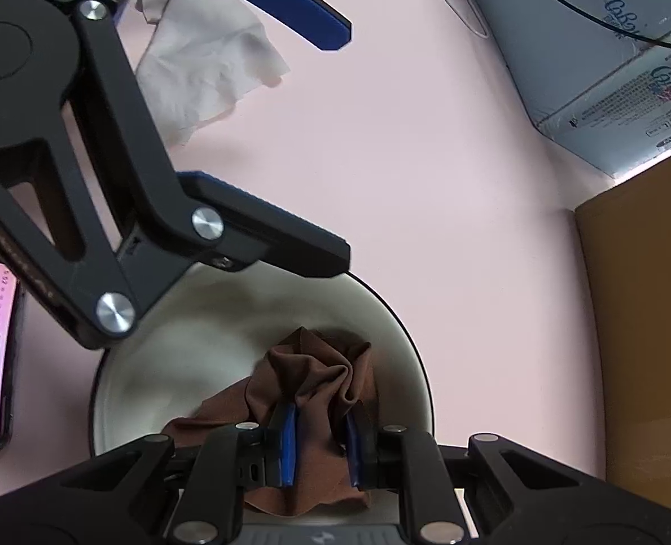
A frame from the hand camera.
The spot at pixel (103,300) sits 7.0 cm from the camera.
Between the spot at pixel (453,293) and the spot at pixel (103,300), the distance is 20.9 cm.
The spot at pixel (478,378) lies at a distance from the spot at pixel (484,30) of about 37.6 cm.
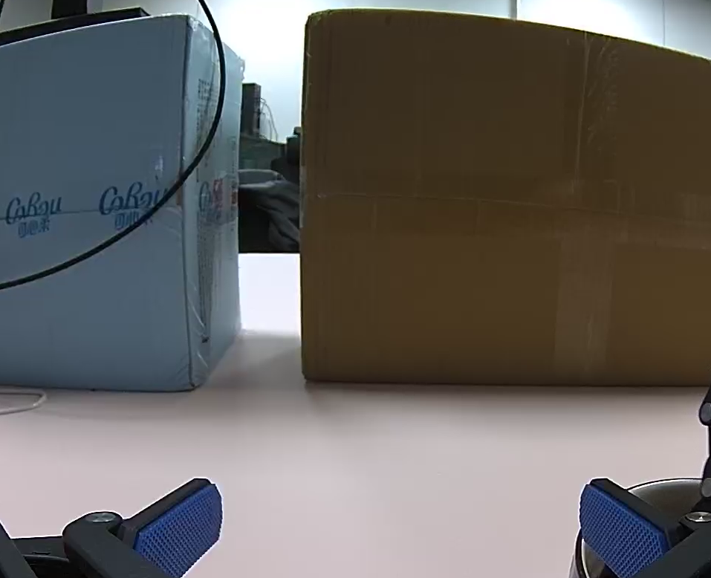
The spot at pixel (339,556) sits 22.0 cm from the camera.
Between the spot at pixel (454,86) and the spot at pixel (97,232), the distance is 27.1 cm.
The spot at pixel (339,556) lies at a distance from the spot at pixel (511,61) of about 33.7 cm.
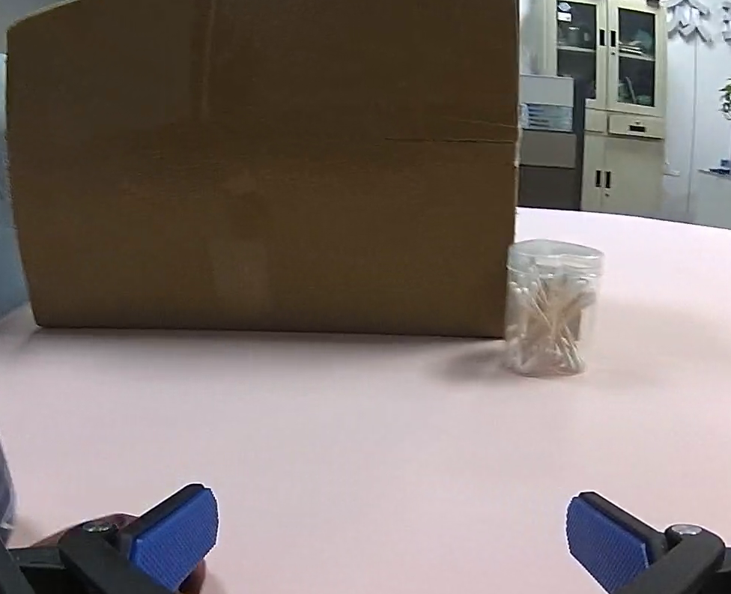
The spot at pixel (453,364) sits 35.8 cm from the camera.
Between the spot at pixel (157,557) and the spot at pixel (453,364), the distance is 28.1 cm.
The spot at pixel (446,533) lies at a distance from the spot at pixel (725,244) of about 76.6 cm.
